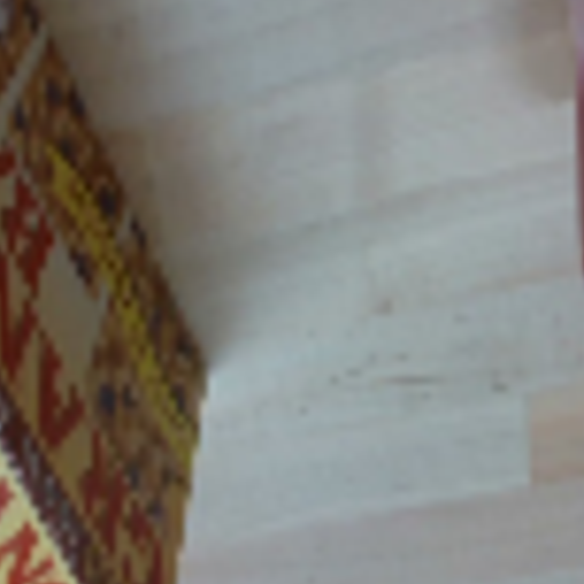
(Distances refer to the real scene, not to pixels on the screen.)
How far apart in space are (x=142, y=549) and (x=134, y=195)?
9.1 cm

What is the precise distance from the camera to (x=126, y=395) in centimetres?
26.3

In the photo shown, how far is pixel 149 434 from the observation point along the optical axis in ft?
0.88

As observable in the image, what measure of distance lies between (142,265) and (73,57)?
0.166 ft

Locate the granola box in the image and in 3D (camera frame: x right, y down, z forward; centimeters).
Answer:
[11, 357], at (-6.4, 1.1, 22.0)

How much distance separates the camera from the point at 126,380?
266 millimetres

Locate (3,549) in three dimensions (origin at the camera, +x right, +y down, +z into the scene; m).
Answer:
(-0.064, 0.043, 0.216)

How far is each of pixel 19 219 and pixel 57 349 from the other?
2.6 cm

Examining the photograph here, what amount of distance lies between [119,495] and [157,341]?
0.174 ft

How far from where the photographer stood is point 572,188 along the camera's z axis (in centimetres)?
29.6

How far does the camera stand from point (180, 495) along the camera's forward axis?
276mm

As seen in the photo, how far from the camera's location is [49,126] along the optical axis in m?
0.27

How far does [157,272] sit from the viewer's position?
1.002 ft

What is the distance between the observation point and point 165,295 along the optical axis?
30.5cm

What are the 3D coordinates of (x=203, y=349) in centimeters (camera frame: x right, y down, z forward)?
(-3.0, 1.4, 31.8)
